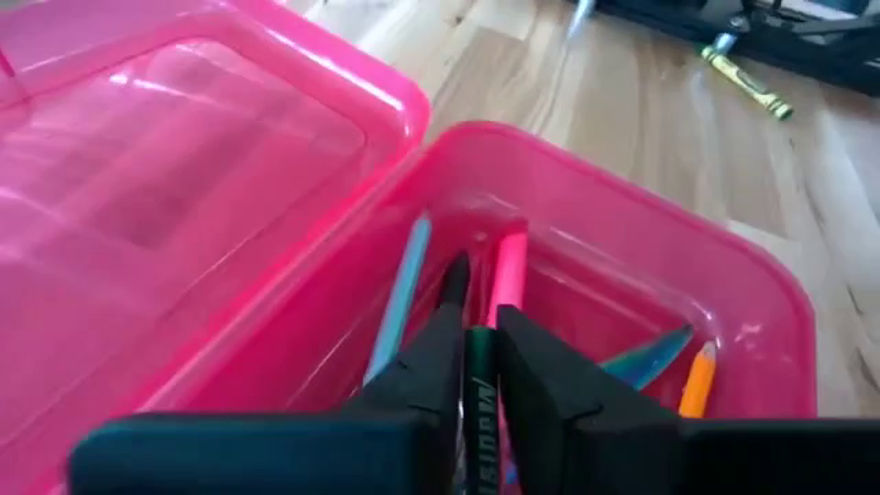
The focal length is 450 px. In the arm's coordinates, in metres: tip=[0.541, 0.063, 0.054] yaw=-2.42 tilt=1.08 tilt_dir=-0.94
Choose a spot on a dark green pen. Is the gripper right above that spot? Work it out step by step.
Dark green pen: at (480, 399)
Where the gripper would land: (451, 403)
Gap right in the picture ≈ -0.004 m
Gap up in the picture ≈ -0.022 m
Picture right, in the arm's axes = (cos(yaw), sin(yaw)) = (cos(-2.42), sin(-2.42)) = (-0.751, -0.661)
Picture up, in the arm's axes = (-sin(yaw), cos(yaw)) = (0.661, -0.751)
Move = gap right × picture right + gap up × picture up = -0.004 × (-0.751, -0.661) + (-0.022) × (0.661, -0.751) = (-0.012, 0.019) m
Target = tip + move = (0.541, 0.063) + (-0.012, 0.019) = (0.529, 0.082) m
Distance to move = √((-0.012)² + 0.019²) = 0.022 m
Lined up (within 0.02 m)? 0.022 ≥ 0.02, so no
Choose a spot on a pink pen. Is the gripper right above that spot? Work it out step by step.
Pink pen: at (508, 275)
Where the gripper would land: (451, 403)
Gap right in the picture ≈ 0.017 m
Gap up in the picture ≈ 0.039 m
Picture right, in the arm's axes = (cos(yaw), sin(yaw)) = (cos(-2.42), sin(-2.42)) = (-0.751, -0.661)
Picture up, in the arm's axes = (-sin(yaw), cos(yaw)) = (0.661, -0.751)
Move = gap right × picture right + gap up × picture up = 0.017 × (-0.751, -0.661) + 0.039 × (0.661, -0.751) = (0.013, -0.041) m
Target = tip + move = (0.541, 0.063) + (0.013, -0.041) = (0.554, 0.022) m
Distance to move = √(0.013² + (-0.041)²) = 0.043 m
Lined up (within 0.02 m)? 0.043 ≥ 0.02, so no
